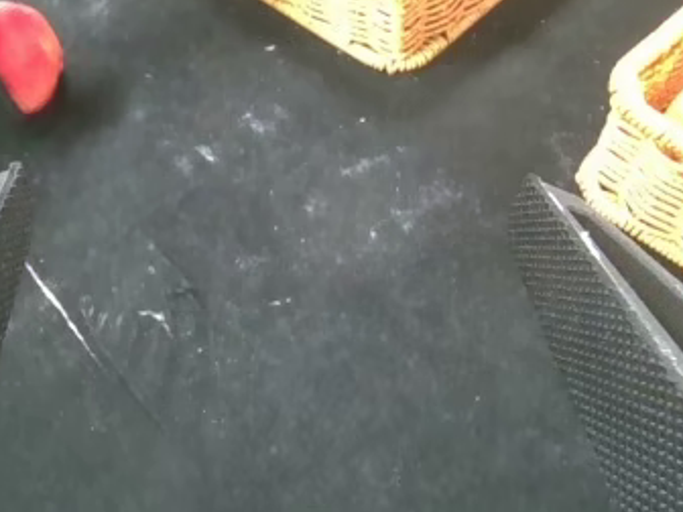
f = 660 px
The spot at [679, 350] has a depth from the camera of 9.4 centimetres.
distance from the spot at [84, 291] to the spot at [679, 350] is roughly 30.0 centimetres
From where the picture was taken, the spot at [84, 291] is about 33.5 centimetres away.
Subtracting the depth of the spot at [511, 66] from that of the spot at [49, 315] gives -5.9 centimetres.
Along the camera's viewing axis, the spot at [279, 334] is 31.6 centimetres out.
